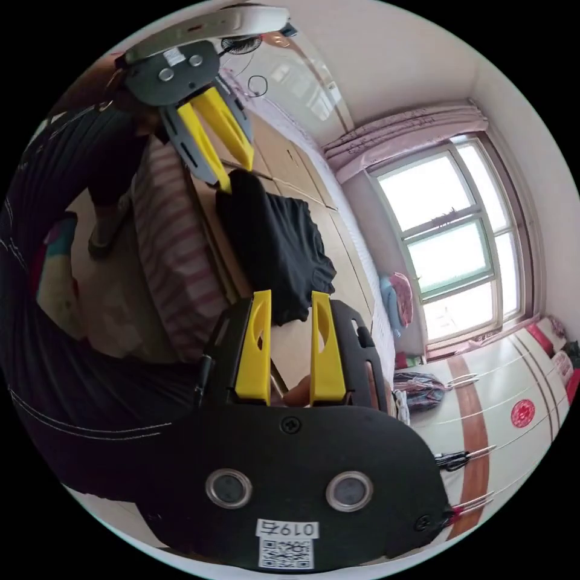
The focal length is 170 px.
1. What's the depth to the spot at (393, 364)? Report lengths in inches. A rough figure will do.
approximately 66 inches
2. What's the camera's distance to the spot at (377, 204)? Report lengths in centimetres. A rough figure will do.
approximately 248 centimetres
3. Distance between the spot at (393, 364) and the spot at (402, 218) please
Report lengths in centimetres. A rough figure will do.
approximately 253 centimetres
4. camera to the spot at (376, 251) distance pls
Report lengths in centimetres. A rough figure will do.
approximately 275 centimetres
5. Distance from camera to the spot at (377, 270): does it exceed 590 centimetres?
no
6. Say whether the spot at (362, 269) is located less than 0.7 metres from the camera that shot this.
no
